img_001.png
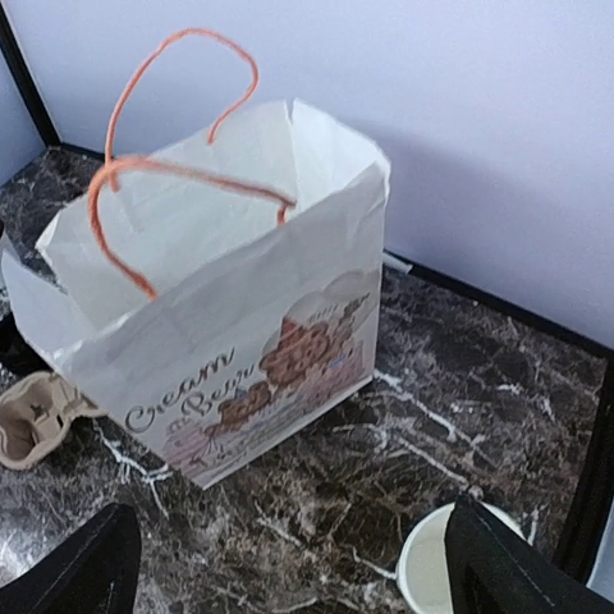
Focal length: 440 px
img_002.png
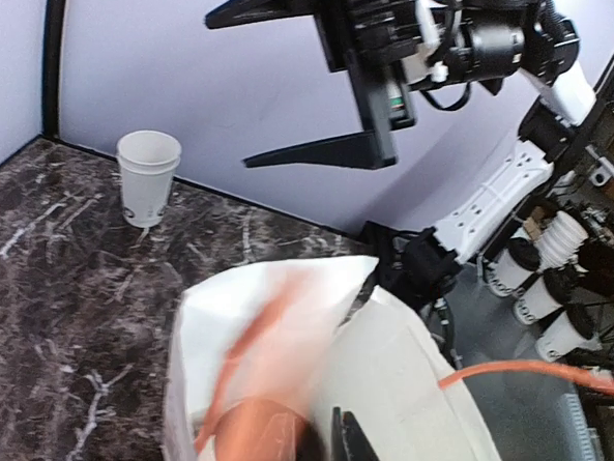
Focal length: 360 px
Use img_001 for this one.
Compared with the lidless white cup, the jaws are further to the left in the image.
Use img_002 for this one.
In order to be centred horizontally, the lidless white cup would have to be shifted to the right.
